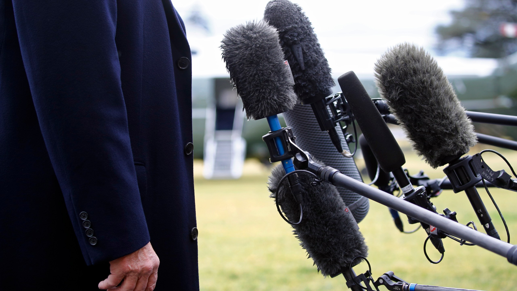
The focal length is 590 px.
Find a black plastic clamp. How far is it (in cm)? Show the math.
Location: (466, 172)
Edge pixels: (451, 183), (474, 164)
Apparent size = √((474 - 451)² + (183 - 164)²) = 30 px
True size ≈ 4.6 cm
Distance = focal length × true size / apparent size = 590 × 4.6 / 30 = 90.5 cm
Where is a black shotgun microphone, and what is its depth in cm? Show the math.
Location: (432, 117)
Edge pixels: (392, 47), (499, 237)
Apparent size = √((499 - 392)² + (237 - 47)²) = 218 px
True size ≈ 33.0 cm
Distance = focal length × true size / apparent size = 590 × 33.0 / 218 = 89.3 cm
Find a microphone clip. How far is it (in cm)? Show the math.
Location: (285, 142)
Edge pixels: (274, 162), (287, 126)
Apparent size = √((287 - 274)² + (162 - 126)²) = 38 px
True size ≈ 5.8 cm
Distance = focal length × true size / apparent size = 590 × 5.8 / 38 = 90.1 cm
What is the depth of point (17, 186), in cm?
76.0
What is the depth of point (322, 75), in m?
0.986
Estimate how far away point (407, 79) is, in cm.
89.6
